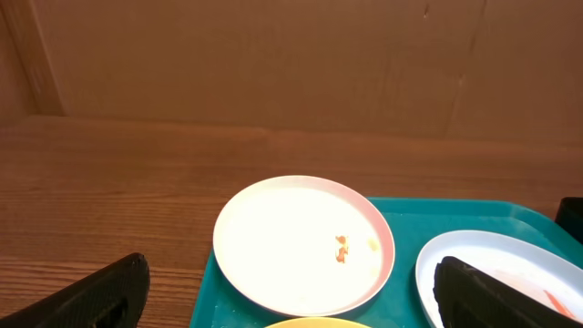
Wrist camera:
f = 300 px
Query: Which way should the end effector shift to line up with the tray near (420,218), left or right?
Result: Right
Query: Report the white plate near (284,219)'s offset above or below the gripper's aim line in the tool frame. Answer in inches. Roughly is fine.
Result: Down 6 in
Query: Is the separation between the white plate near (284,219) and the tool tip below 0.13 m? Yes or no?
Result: No
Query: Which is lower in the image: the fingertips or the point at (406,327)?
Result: The point at (406,327)
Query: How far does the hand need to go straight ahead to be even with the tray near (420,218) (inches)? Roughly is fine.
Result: 10 in
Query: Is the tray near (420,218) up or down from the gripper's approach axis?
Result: Down
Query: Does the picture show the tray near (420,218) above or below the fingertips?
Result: Above
